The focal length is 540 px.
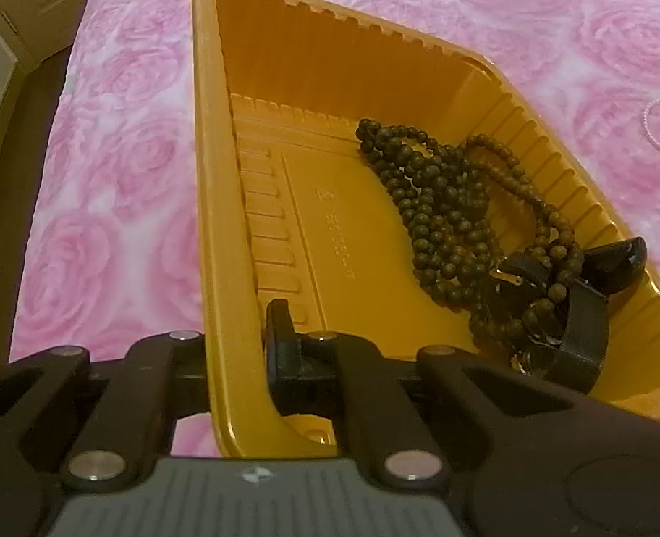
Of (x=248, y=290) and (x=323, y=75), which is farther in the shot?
(x=323, y=75)

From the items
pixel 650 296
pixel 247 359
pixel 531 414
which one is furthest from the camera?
pixel 650 296

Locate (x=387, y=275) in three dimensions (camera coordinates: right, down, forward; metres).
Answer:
(0.025, 0.003, 0.239)

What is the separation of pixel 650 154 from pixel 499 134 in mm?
102

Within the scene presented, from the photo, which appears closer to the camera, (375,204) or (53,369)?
(53,369)

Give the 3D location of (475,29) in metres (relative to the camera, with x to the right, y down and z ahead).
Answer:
(0.129, -0.196, 0.416)

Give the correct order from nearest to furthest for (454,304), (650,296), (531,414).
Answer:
(531,414)
(650,296)
(454,304)

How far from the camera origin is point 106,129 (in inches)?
17.82

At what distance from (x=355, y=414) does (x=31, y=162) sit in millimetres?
1773

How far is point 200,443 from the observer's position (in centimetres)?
24.5

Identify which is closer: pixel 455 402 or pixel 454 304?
pixel 455 402

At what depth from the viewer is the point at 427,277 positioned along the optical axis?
24.1 cm

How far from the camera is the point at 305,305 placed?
204 millimetres

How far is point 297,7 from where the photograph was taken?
264 millimetres

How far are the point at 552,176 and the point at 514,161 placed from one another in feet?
0.09

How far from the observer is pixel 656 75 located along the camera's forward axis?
32.5 cm

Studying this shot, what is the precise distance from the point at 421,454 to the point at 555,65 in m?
0.38

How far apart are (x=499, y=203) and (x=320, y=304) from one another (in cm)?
12.4

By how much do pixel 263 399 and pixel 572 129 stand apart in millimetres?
295

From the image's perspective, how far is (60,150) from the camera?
458mm

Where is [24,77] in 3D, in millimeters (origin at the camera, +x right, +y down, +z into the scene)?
(-1289, -780, 1924)

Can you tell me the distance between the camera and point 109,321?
1.034 feet

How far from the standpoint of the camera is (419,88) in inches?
12.55
